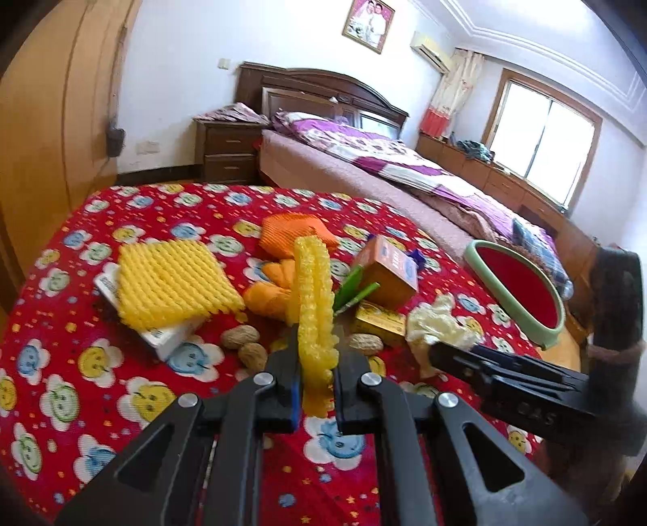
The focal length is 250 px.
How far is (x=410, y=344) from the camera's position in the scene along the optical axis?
0.548ft

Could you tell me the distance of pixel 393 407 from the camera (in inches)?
2.48

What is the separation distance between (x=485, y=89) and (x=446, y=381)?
13.126 feet

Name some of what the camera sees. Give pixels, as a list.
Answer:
- flat yellow foam net [174,278]
- red smiley tablecloth [101,384]

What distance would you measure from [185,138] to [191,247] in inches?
71.84

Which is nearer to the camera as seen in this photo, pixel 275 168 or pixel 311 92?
pixel 275 168

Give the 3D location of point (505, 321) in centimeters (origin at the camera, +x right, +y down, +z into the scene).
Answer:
(23.8, 6.9, 25.0)

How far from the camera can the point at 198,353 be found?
0.14 meters

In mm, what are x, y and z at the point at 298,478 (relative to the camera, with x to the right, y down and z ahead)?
(-12, 112, 96)

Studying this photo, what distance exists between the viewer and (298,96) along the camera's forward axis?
1.68 meters

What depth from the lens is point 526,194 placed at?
206.8 cm

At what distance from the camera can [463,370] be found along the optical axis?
12.8 centimetres

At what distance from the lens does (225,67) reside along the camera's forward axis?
1.27m

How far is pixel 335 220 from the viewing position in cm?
35.2

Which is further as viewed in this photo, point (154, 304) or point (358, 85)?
point (358, 85)

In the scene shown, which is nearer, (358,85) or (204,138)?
(204,138)

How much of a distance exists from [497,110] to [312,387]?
3923mm

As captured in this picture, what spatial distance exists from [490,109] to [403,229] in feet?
11.90
